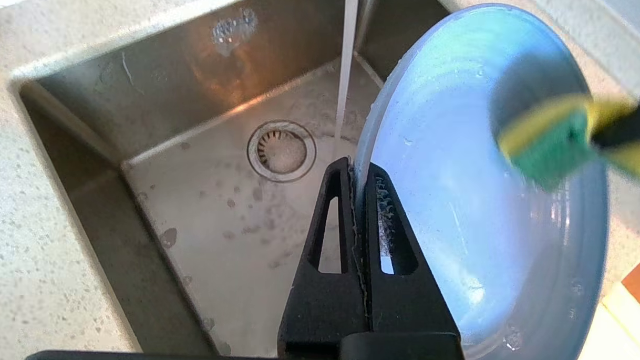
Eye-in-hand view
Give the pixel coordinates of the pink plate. I don't see any pink plate in this image.
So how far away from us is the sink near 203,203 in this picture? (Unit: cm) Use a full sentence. Relative to the camera, the sink near 203,203 sits at a depth of 51.5 cm.
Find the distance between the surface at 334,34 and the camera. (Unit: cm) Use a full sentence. From the viewpoint of this photo, the surface at 334,34 is 56.8 cm away.
